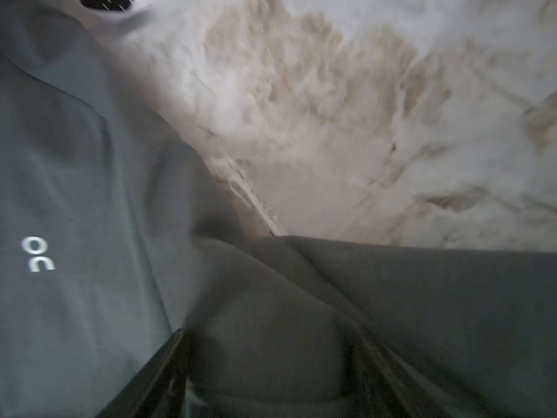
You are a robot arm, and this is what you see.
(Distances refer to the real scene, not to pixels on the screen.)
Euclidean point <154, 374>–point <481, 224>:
13 centimetres
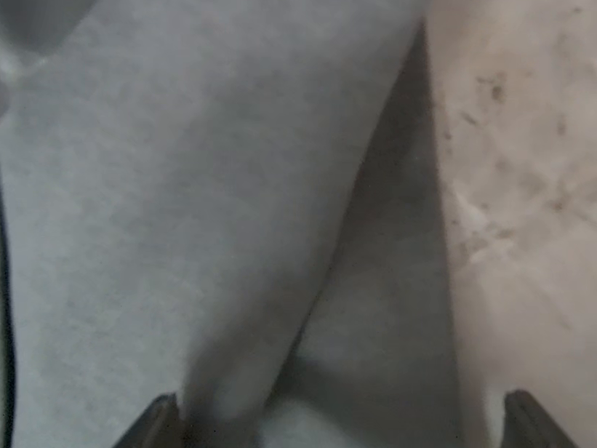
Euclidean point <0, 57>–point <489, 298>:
10 centimetres
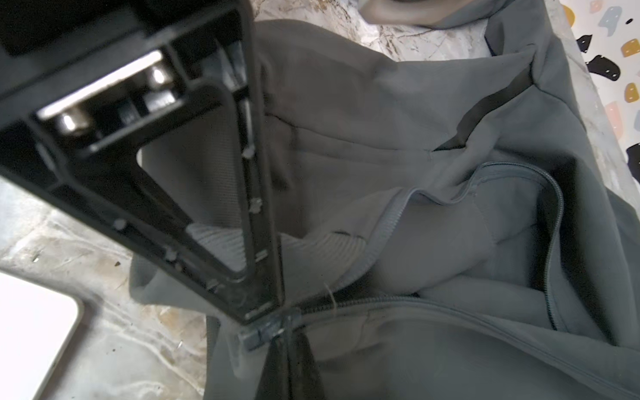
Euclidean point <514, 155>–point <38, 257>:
38 centimetres
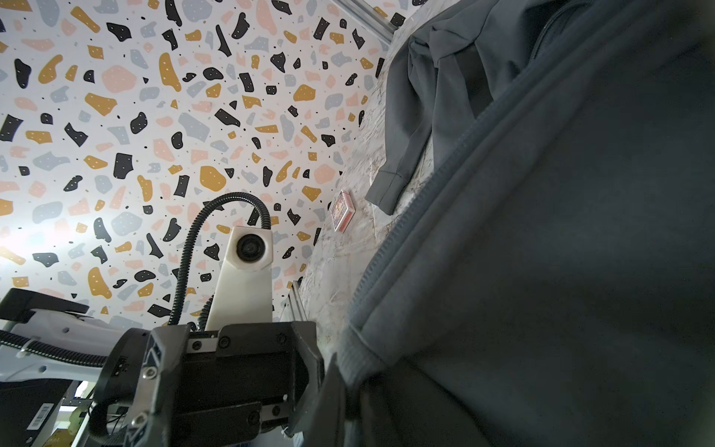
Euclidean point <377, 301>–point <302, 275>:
71 centimetres
